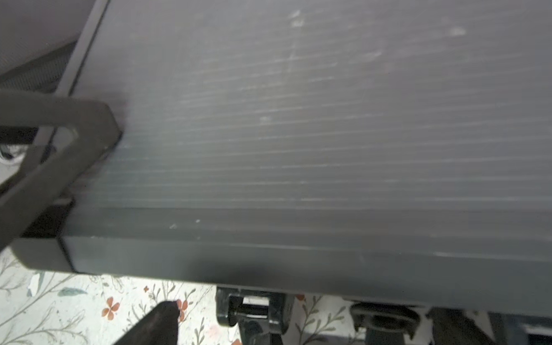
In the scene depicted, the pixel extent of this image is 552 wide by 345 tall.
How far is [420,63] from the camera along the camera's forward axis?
83mm

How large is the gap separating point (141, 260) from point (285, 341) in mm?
102

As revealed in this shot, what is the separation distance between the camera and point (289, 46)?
0.105m

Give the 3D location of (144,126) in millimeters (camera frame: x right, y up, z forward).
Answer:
(-52, 18, 118)

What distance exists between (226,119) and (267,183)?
0.098 ft

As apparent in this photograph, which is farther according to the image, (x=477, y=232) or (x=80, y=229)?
(x=80, y=229)

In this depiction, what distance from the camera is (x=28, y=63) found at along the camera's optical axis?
10.77 inches

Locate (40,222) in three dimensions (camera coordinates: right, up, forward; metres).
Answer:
(-0.089, -0.018, 0.118)

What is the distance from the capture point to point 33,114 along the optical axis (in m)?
0.098

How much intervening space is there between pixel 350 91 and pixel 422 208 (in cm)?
4.1

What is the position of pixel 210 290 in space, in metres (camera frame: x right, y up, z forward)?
(-0.042, -0.072, 0.193)

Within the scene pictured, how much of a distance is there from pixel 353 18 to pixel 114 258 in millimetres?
118

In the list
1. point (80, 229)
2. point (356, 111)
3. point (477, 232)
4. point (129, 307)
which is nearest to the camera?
point (477, 232)

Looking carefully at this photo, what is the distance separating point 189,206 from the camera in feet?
0.320

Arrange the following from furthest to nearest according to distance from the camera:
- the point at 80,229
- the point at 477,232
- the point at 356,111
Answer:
the point at 80,229
the point at 356,111
the point at 477,232

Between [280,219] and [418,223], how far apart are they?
0.038 meters

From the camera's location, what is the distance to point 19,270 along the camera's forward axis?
26.5cm

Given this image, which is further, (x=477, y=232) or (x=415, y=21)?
(x=415, y=21)

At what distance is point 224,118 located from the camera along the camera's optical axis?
4.12 inches

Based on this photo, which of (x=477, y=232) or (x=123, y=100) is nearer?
(x=477, y=232)

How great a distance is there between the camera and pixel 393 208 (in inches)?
2.86

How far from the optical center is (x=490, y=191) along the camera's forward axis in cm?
6.5
